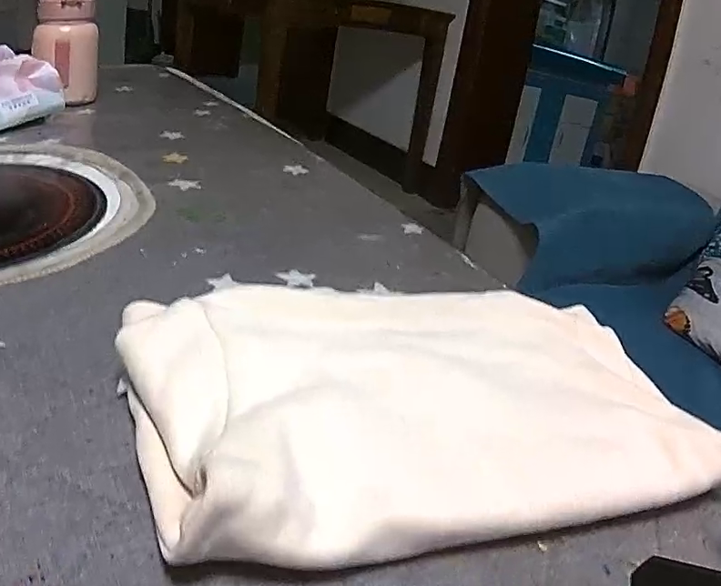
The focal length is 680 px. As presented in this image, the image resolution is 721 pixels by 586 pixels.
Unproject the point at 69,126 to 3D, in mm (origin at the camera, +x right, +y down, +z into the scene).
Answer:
(-294, -187, 652)

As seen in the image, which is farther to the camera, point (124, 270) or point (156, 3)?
point (156, 3)

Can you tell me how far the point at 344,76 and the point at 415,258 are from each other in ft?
9.216

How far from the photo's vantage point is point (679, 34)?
170.9cm

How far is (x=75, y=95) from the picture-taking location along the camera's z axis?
0.723 m

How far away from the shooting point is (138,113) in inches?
28.65

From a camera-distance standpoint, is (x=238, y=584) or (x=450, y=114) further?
(x=450, y=114)

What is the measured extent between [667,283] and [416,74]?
156.8 centimetres

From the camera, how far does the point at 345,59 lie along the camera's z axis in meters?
3.064

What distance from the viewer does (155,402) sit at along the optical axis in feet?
0.821

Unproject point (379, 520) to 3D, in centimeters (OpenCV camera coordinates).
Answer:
(0.7, 7.5, 21.6)

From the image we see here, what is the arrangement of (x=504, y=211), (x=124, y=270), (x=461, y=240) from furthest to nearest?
(x=461, y=240)
(x=504, y=211)
(x=124, y=270)

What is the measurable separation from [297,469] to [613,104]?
3528 millimetres

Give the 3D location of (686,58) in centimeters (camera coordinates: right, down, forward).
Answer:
(94.5, -71.2, 170.8)

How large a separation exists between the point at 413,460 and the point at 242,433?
64mm

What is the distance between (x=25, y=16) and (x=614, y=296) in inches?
169.48

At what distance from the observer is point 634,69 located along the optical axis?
3.460 metres

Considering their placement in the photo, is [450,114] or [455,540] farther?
[450,114]

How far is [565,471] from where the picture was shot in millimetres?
260

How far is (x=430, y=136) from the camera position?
106.05 inches

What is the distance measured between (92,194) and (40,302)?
0.179 meters

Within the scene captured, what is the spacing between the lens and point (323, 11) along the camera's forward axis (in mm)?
2182

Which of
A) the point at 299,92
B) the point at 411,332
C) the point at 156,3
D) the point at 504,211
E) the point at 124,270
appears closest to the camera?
the point at 411,332
